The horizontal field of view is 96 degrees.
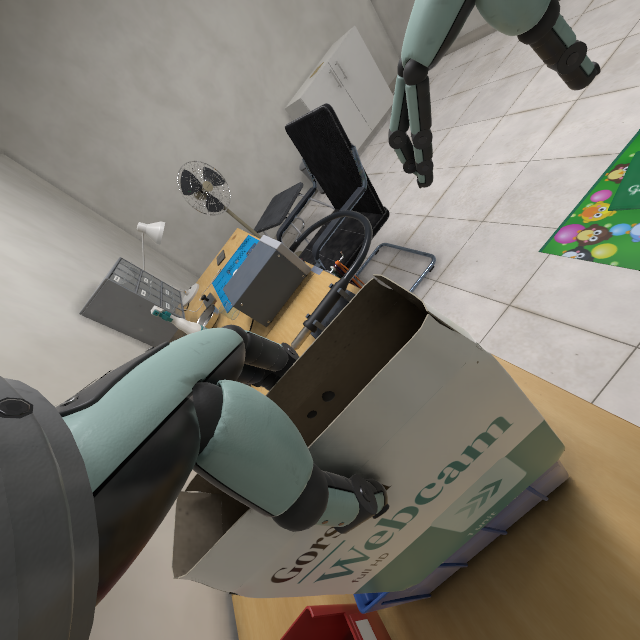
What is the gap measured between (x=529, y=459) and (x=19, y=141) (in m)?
3.502

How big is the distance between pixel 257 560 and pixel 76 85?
342.1cm

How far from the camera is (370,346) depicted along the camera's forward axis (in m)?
0.158

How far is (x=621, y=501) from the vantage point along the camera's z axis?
0.281 meters

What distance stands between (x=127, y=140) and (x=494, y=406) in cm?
333.7

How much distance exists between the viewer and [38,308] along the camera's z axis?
0.888 m

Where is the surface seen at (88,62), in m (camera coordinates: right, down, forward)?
(-1.791, -1.992, 2.224)

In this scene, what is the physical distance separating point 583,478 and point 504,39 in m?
3.338

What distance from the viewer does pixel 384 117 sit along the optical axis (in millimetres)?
3028

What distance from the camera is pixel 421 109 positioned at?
0.606 feet

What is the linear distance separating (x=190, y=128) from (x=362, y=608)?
336.5 centimetres

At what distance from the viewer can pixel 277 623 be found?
0.446 m

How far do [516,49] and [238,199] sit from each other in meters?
2.588

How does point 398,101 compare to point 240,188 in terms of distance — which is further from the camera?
point 240,188

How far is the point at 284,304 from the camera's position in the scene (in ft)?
3.108

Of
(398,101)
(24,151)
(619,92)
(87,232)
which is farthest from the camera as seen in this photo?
(24,151)

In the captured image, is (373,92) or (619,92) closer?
(619,92)

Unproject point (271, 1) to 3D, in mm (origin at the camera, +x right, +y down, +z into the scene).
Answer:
(-434, -2852, 2574)

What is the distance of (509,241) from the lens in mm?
1363

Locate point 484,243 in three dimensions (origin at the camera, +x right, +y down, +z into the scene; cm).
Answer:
(83.1, -38.6, 145.2)

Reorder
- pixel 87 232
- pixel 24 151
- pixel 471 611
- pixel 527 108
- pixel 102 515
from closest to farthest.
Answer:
pixel 102 515 < pixel 471 611 < pixel 527 108 < pixel 87 232 < pixel 24 151

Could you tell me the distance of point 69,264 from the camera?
1300 millimetres

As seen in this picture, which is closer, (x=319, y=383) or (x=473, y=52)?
(x=319, y=383)
